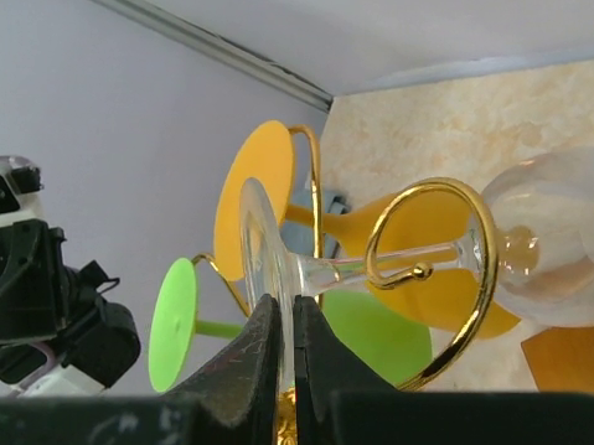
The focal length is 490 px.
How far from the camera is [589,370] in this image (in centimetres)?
38.0

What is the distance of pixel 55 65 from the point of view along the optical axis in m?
0.772

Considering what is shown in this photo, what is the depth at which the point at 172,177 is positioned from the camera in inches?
34.59

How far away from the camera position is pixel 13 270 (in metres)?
0.383

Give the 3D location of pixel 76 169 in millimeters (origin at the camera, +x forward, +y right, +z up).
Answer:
(808, -365, 88)

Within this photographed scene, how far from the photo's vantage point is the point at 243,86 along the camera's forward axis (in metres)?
0.908

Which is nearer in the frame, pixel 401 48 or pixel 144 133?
pixel 401 48

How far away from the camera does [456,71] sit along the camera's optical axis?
646 millimetres

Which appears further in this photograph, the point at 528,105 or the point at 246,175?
the point at 528,105

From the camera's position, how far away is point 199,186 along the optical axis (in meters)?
0.902

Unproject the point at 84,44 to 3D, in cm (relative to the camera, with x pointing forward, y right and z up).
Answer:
(78.6, -33.9, 28.6)

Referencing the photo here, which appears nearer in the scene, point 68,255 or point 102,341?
point 102,341

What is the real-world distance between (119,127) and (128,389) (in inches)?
18.99

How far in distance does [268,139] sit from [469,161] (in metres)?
0.426

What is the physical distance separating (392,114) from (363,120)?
7.4 centimetres

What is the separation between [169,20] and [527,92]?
0.580 m

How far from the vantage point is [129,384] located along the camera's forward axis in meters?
0.905
